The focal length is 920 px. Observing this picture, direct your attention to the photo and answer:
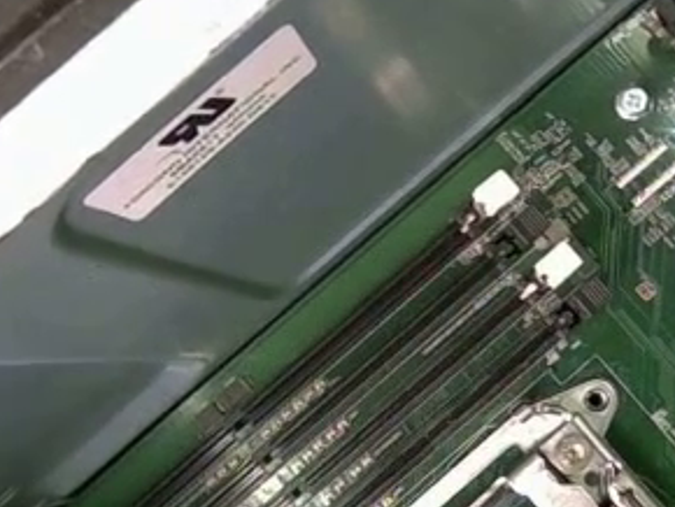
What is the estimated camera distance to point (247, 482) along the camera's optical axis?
21.5 cm

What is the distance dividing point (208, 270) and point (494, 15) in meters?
0.064

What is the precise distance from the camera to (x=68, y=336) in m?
0.138

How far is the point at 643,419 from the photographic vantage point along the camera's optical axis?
20.3 cm

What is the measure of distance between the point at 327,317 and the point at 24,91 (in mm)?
148

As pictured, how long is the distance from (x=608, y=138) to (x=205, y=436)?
117 millimetres

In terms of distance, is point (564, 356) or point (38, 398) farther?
point (564, 356)

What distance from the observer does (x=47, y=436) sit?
17.9cm

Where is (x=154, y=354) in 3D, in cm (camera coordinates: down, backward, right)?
(1.9, -17.7, -3.3)

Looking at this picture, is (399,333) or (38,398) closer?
(38,398)

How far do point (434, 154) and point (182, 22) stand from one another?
13.8cm

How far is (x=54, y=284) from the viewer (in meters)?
0.119

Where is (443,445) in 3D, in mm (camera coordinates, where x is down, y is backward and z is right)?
(44, -209, 24)

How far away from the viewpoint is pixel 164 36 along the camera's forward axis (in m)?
0.072

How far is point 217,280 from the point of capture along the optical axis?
0.541 feet

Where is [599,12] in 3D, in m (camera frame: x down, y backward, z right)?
(-0.054, -0.204, 0.059)

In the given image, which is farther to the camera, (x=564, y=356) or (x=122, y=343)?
(x=564, y=356)

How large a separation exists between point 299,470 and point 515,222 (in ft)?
0.250

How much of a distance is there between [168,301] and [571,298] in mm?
84

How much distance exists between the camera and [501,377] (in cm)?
20.5

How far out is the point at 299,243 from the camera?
0.610ft
